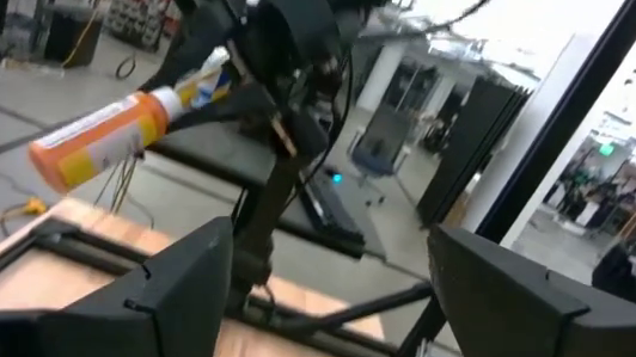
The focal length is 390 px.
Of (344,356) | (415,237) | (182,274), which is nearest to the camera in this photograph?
(182,274)

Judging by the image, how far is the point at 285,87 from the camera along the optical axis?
0.306m

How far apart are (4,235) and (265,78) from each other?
6.708 feet

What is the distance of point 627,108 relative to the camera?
379.3cm

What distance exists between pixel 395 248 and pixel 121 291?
3407 millimetres

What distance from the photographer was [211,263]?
0.084 metres

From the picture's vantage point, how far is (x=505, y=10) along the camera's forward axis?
3.866 m

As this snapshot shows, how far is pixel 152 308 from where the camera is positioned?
0.058m

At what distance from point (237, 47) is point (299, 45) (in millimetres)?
51

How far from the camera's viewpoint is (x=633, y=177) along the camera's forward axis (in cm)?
403.3

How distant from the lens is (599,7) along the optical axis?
140.42 inches

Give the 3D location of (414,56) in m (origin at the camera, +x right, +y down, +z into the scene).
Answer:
(1.006, -1.283, 4.078)

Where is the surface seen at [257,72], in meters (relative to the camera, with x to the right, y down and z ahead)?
(-0.046, -0.081, 0.291)

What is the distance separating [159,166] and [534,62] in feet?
12.031

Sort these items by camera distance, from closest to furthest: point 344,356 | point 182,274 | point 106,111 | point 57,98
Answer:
point 182,274
point 106,111
point 344,356
point 57,98

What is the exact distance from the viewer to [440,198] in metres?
3.949

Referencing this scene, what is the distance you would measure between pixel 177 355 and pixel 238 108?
231 mm

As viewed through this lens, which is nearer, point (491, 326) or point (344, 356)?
point (491, 326)

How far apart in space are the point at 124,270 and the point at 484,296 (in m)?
0.728

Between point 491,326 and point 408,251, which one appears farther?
point 408,251

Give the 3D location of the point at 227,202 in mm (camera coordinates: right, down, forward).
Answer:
(-653, 171, 2770)

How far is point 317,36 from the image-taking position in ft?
0.891

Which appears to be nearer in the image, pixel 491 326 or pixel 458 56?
pixel 491 326
